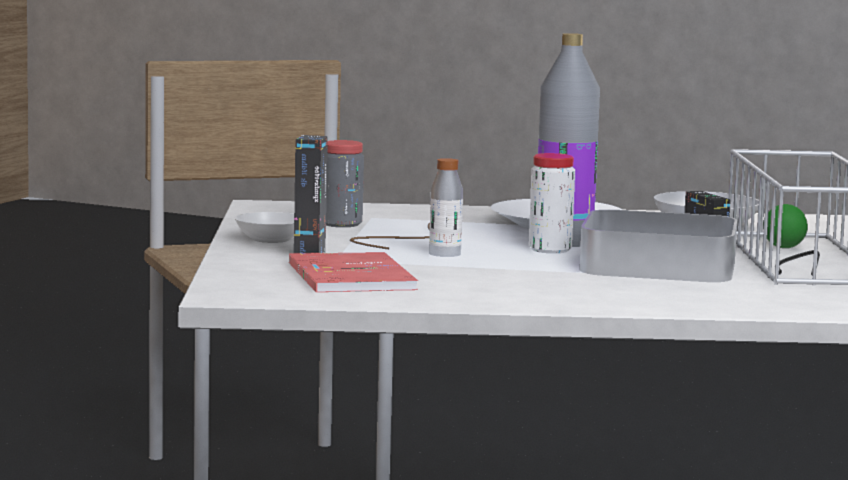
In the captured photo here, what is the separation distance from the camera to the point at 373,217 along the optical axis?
10.420 feet

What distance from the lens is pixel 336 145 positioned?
3054mm

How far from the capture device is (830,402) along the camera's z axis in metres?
4.918

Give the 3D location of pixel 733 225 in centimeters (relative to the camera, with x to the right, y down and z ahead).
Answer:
(44.4, -2.1, 287.8)

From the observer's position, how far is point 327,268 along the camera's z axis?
8.815 feet

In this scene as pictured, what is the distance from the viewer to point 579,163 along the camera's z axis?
294.7 centimetres

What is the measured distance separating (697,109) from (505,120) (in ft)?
2.201

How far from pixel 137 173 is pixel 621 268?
15.858 feet

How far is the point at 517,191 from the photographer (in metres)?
6.781

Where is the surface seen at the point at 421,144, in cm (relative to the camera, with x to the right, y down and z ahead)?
(-0.9, -32.9, 690.0)

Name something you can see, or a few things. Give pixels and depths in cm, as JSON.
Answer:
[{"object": "jar", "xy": [344, 183], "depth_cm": 306.0}]

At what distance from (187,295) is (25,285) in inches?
140.61

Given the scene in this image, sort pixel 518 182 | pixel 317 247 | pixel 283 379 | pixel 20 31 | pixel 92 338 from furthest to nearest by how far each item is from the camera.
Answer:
pixel 20 31
pixel 518 182
pixel 92 338
pixel 283 379
pixel 317 247

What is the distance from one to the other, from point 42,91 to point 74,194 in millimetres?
403

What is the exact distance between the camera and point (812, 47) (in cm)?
629.5

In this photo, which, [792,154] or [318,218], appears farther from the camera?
[792,154]

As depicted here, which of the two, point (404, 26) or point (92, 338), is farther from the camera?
point (404, 26)

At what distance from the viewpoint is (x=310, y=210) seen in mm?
2809
